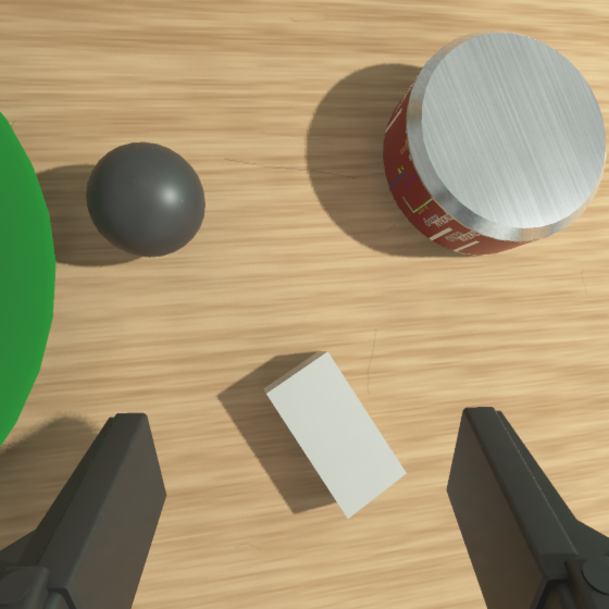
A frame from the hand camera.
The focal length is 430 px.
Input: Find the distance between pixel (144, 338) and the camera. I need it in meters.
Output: about 0.170 meters
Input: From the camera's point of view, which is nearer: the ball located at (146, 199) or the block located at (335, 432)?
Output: the ball
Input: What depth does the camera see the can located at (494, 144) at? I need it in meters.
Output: about 0.163 meters
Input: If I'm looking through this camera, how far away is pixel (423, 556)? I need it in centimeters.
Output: about 18.1 centimeters
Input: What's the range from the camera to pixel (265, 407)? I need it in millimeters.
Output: about 175 millimeters
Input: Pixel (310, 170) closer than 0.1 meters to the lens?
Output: no
